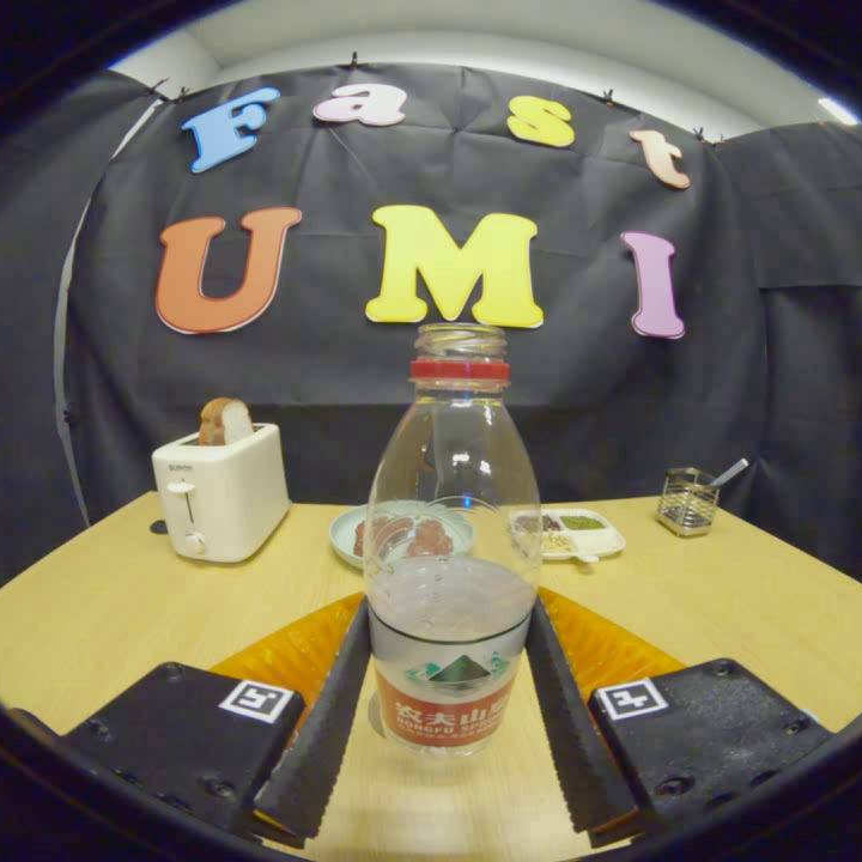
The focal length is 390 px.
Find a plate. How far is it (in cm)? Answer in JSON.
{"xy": [341, 530], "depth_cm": 52.5}
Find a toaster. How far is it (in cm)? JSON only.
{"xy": [224, 498], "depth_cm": 39.7}
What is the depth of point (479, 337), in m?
0.110
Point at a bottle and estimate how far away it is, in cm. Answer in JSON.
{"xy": [453, 513], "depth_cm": 10.6}
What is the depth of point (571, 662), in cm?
8.9
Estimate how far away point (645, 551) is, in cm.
49.2
